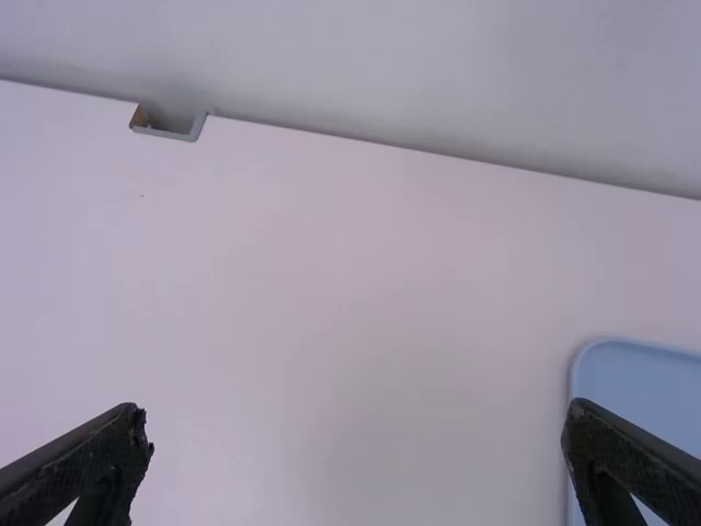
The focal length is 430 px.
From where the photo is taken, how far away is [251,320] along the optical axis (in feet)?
1.04

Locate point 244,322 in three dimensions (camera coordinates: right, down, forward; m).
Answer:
(-0.079, 0.040, 0.316)

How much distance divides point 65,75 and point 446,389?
44.8 centimetres

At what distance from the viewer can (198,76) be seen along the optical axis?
0.38m

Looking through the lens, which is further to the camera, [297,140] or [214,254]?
[297,140]

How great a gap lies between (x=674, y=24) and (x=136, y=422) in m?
0.35

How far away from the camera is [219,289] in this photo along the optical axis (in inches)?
12.80

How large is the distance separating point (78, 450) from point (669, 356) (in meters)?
0.37

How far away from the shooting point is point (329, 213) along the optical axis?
0.35 metres

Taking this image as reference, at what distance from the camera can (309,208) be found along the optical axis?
0.35m

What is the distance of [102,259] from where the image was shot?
13.11 inches

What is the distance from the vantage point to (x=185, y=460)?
281mm

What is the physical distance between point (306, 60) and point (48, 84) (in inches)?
10.94

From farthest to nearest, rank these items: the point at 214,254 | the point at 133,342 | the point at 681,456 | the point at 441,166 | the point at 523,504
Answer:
the point at 441,166 > the point at 214,254 > the point at 133,342 > the point at 523,504 > the point at 681,456

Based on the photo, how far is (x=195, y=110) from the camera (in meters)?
0.41

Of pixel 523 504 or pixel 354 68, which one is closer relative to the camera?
pixel 523 504

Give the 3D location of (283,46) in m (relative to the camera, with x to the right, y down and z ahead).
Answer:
(-0.054, -0.173, 0.333)
